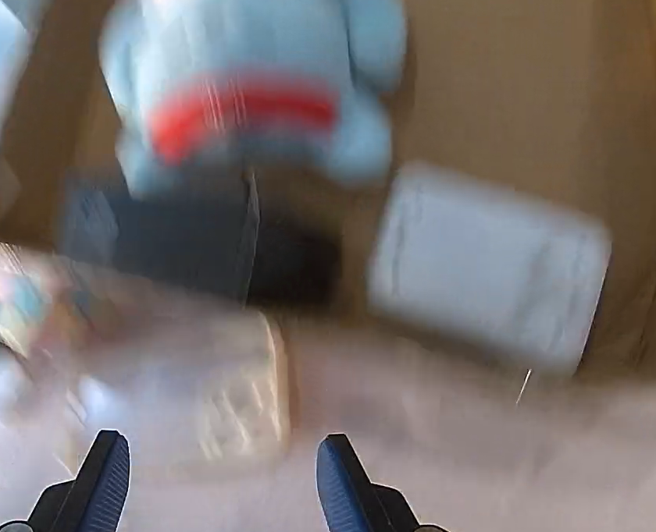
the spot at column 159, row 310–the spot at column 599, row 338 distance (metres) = 0.245
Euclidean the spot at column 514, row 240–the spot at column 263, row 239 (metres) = 0.106
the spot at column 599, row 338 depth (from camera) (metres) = 0.197
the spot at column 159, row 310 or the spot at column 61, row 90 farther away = spot at column 61, row 90
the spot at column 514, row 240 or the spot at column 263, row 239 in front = spot at column 263, row 239
